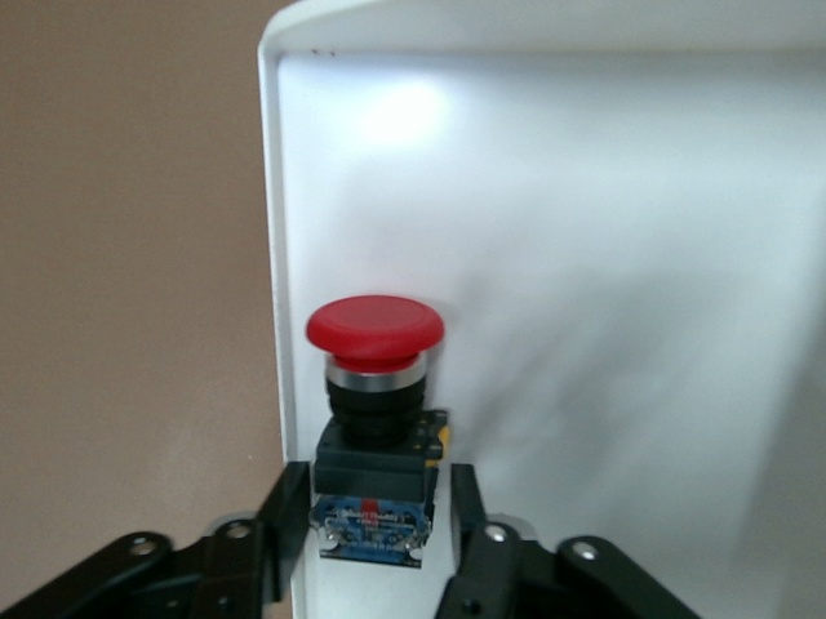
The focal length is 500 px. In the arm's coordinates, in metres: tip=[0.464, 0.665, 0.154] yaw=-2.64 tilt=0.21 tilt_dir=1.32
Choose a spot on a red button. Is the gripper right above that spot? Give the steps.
Red button: at (376, 337)
Spot straight below the gripper: (383, 493)
Gap right in the image ≈ 0.003 m
Gap up in the image ≈ 0.059 m
Image right, in the arm's axes = (cos(yaw), sin(yaw)) = (cos(-2.64), sin(-2.64)) = (-0.877, -0.481)
Image up, in the arm's axes = (-sin(yaw), cos(yaw)) = (0.481, -0.877)
Move = gap right × image right + gap up × image up = 0.003 × (-0.877, -0.481) + 0.059 × (0.481, -0.877) = (0.026, -0.053) m
Goal = tip + move = (0.464, 0.665) + (0.026, -0.053) = (0.490, 0.612) m
Distance to move = √(0.026² + (-0.053)²) = 0.059 m
Lined up (within 0.02 m)? 0.059 ≥ 0.02, so no
